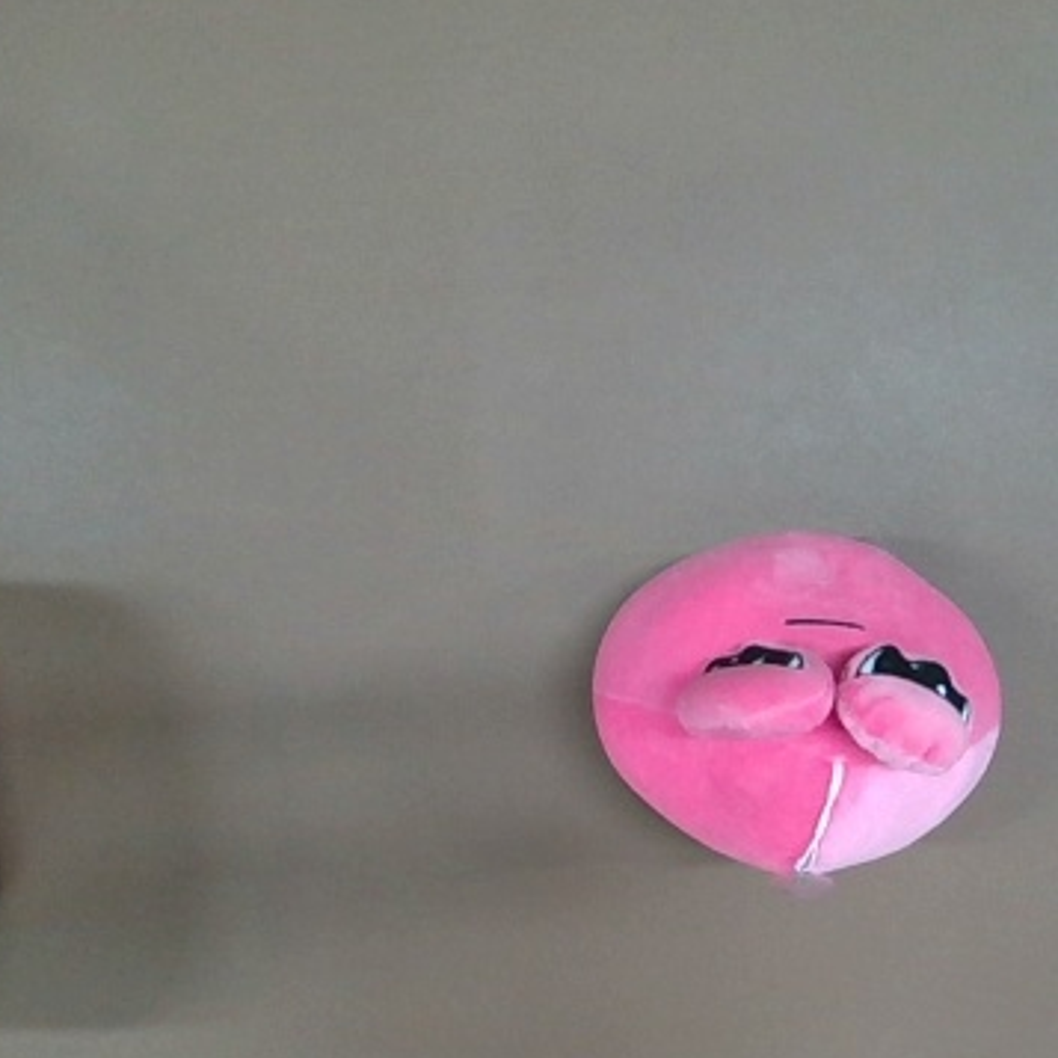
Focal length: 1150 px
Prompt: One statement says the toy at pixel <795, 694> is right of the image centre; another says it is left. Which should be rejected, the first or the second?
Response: The second.

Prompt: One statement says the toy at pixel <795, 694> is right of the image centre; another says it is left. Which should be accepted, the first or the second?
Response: The first.

